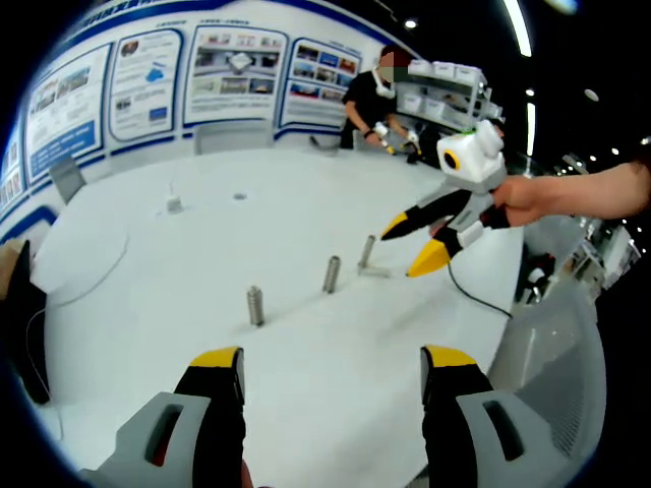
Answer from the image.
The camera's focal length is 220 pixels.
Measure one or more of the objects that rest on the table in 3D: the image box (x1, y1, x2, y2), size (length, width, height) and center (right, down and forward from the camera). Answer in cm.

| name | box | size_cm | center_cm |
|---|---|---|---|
| metal spring | [247, 286, 264, 326] | [1.5, 0.9, 5.7] | [-7.4, 7.0, 21.4] |
| metal spring | [322, 256, 341, 294] | [1.6, 1.0, 5.2] | [0.7, 4.4, 27.9] |

